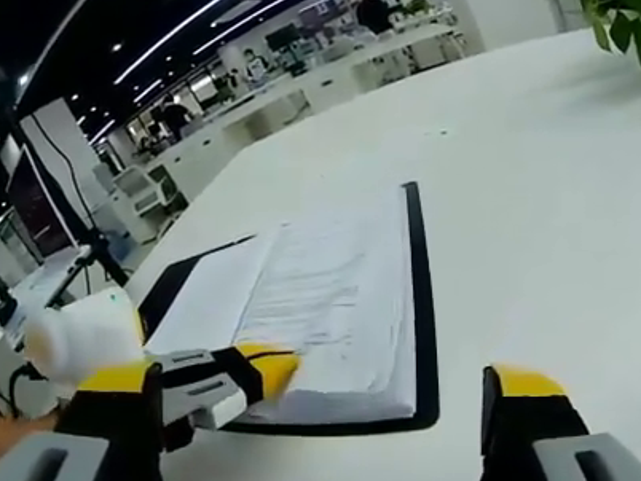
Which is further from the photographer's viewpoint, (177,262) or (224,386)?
(177,262)

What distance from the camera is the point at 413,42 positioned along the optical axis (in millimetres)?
2109

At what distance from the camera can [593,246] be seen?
21.2cm

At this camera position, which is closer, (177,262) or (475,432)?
(475,432)

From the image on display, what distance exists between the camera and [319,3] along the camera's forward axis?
4.198 meters

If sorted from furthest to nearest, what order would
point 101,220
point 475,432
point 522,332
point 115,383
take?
point 101,220, point 522,332, point 475,432, point 115,383

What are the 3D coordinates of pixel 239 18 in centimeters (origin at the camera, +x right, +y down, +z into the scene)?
(-151.8, -420.0, 524.0)

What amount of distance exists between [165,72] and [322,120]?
564.2cm

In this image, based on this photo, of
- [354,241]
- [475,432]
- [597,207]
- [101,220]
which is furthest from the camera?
[101,220]

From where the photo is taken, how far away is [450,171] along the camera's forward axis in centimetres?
41.2

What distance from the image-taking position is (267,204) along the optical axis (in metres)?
0.623

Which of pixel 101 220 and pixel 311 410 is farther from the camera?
pixel 101 220

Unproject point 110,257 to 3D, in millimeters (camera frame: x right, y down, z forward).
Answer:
(-522, 47, 724)

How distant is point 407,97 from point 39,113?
486.1 cm

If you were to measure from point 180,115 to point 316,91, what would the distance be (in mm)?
2978

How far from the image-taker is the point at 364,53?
8.167ft

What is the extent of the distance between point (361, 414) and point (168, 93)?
20.835 feet

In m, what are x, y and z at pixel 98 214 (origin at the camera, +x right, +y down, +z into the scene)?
(-2.732, -0.295, 3.485)

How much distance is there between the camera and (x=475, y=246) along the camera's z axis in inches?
11.39

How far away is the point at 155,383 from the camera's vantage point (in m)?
0.125

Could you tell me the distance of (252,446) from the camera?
227mm

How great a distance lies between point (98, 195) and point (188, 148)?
1751 mm

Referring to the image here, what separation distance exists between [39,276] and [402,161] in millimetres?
902
